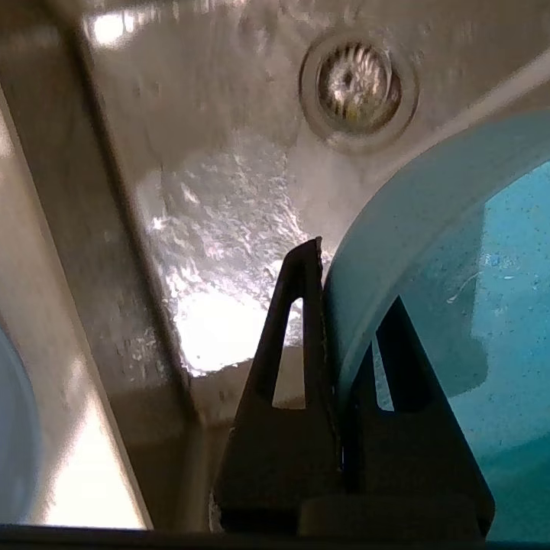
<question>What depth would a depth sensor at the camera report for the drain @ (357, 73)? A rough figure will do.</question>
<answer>46 centimetres from the camera.</answer>
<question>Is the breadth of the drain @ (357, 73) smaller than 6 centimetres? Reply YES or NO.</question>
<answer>NO</answer>
